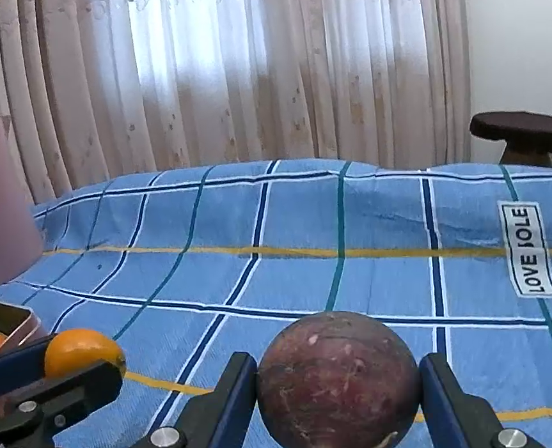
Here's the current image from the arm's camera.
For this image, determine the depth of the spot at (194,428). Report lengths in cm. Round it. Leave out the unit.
8
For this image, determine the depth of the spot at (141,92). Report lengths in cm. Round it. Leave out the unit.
108
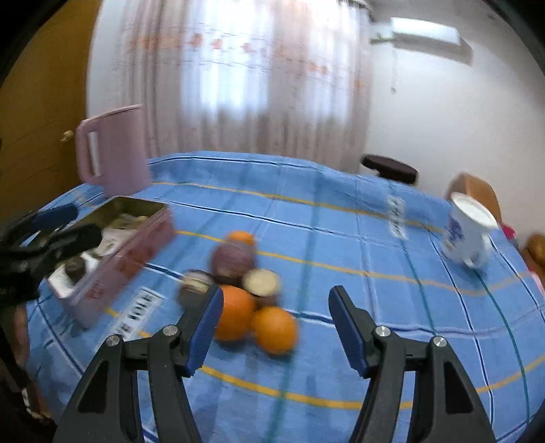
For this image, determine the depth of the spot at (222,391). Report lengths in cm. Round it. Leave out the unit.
12
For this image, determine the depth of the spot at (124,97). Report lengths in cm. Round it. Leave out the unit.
63
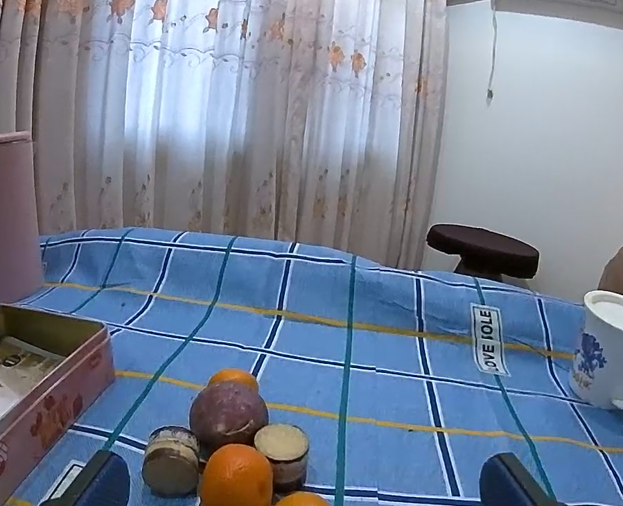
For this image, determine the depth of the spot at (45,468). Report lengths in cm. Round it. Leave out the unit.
21
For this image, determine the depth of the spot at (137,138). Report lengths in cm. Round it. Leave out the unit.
119
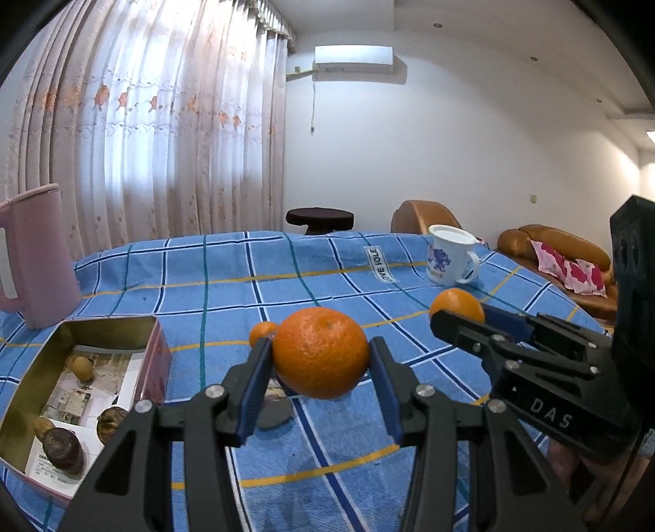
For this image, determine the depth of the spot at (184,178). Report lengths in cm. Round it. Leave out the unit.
119
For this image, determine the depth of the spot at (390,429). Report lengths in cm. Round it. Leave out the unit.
7
